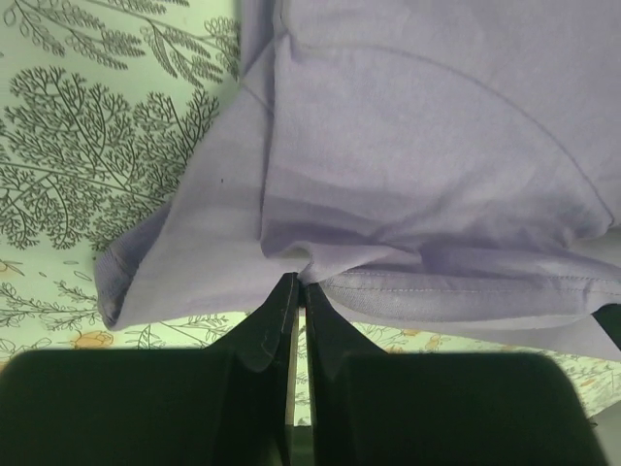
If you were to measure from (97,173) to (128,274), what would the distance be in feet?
0.167

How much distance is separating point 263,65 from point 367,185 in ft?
0.242

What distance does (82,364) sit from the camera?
3.2 centimetres

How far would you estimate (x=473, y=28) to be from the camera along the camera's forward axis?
14.1 centimetres

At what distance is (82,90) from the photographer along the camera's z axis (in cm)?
12.8

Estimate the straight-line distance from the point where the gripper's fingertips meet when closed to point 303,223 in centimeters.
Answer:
4.5

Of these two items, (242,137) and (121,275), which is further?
(121,275)

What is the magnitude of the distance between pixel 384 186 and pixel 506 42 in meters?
0.075

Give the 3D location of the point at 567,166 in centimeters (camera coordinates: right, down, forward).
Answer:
(14.5, -3.8, 20.6)

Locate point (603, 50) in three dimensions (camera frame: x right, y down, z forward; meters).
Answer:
(0.129, -0.080, 0.162)

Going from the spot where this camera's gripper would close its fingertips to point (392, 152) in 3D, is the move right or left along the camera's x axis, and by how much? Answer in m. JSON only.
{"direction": "right", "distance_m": 0.041}

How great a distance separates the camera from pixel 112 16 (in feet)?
0.383

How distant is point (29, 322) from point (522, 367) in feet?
0.740

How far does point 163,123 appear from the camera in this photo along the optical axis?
0.468 ft

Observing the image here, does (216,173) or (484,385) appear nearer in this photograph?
(484,385)

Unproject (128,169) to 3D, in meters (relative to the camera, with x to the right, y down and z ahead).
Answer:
(-0.070, -0.027, 0.151)

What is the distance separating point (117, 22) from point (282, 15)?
0.052m

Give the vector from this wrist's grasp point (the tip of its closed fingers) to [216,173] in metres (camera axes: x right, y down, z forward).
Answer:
(-0.034, -0.044, 0.006)

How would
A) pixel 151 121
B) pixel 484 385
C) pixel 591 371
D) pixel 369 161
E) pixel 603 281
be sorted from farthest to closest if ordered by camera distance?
pixel 591 371
pixel 603 281
pixel 369 161
pixel 151 121
pixel 484 385

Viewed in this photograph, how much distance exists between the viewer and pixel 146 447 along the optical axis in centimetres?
2.8

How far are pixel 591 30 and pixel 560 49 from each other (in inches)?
0.50

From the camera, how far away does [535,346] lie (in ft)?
1.248

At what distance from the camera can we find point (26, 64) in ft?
0.392

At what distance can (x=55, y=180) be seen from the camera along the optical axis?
5.76 inches

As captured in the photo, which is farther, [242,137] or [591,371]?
[591,371]

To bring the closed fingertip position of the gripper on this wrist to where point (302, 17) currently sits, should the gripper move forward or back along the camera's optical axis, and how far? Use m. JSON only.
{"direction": "back", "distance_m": 0.027}

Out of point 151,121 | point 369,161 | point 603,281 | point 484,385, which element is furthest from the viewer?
point 603,281
